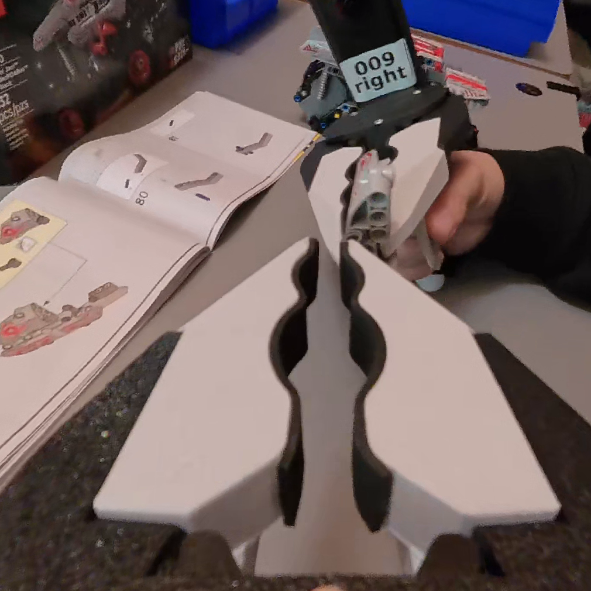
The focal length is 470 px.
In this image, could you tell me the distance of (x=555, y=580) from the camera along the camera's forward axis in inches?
2.15

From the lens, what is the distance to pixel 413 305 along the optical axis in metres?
0.10

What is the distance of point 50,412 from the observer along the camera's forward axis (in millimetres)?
242

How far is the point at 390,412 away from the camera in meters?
0.08

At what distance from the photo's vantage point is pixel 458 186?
0.25m

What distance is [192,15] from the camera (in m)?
0.52

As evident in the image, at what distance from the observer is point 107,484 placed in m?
0.07

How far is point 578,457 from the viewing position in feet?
0.22

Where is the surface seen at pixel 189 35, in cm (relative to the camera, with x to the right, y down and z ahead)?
(-10.5, -26.9, 49.7)

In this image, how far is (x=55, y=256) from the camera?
0.30 meters
